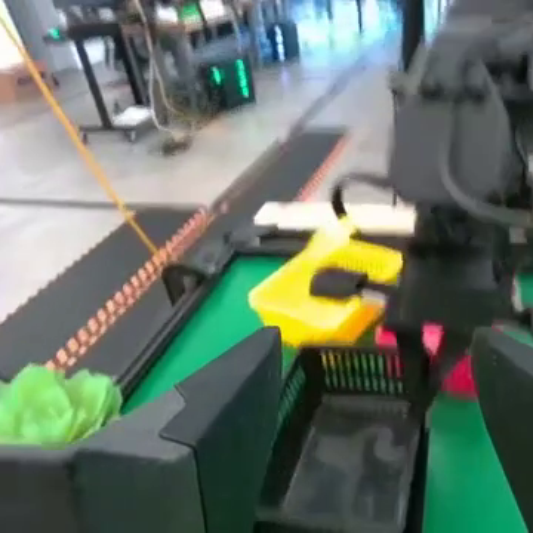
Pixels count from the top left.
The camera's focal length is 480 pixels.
which way from the yellow basket near (317, 320) is the gripper in the image, left or right?
right

Which way in the image, up or down, should the robot move the yellow basket near (317, 320) to put it at the black basket near (344, 486)?
down

would the gripper's fingertips end up short of the black basket near (344, 486) after going 15 centimetres forward? (Y/N)
Y

